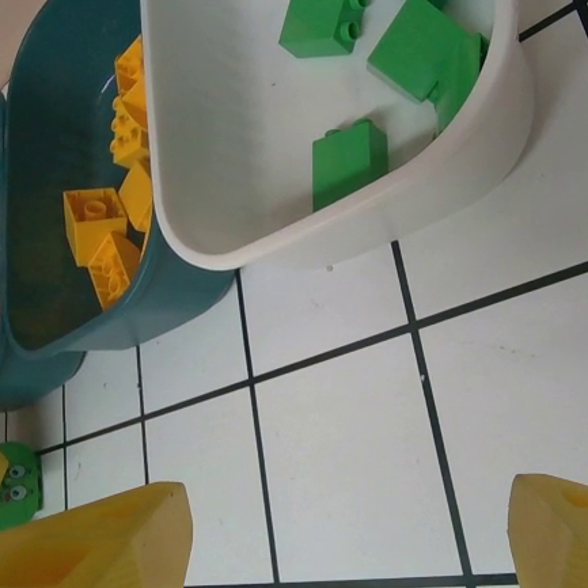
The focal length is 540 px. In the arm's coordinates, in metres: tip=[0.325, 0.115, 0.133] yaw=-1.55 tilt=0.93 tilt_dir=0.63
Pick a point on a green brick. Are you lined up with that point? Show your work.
Green brick: pixel (325, 10)
Spot straight below the gripper: (559, 471)
Error right in the picture ≈ -0.075 m
Error up in the picture ≈ 0.215 m
Picture right, in the arm's axes = (cos(yaw), sin(yaw)) = (cos(-1.55), sin(-1.55)) = (0.021, -1.000)
Picture up, in the arm's axes = (-sin(yaw), cos(yaw)) = (1.000, 0.021)
Move = error right * picture right + error up * picture up = -0.075 * (0.021, -1.000) + 0.215 * (1.000, 0.021) = (0.213, 0.080) m
New position = tip + move = (0.325, 0.115) + (0.213, 0.080) = (0.538, 0.195) m
Length of the move = sqrt(0.213^2 + 0.080^2) = 0.228 m
Lined up (within 0.02 m)? 0.228 >= 0.02, so no
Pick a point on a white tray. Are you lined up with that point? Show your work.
White tray: pixel (241, 109)
Spot straight below the gripper: (559, 471)
Error right in the picture ≈ -0.137 m
Error up in the picture ≈ 0.189 m
Picture right, in the arm's axes = (cos(yaw), sin(yaw)) = (cos(-1.55), sin(-1.55)) = (0.021, -1.000)
Picture up, in the arm's axes = (-sin(yaw), cos(yaw)) = (1.000, 0.021)
Move = error right * picture right + error up * picture up = -0.137 * (0.021, -1.000) + 0.189 * (1.000, 0.021) = (0.186, 0.141) m
New position = tip + move = (0.325, 0.115) + (0.186, 0.141) = (0.511, 0.256) m
Length of the move = sqrt(0.186^2 + 0.141^2) = 0.233 m
Lined up (within 0.02 m)? 0.233 >= 0.02, so no
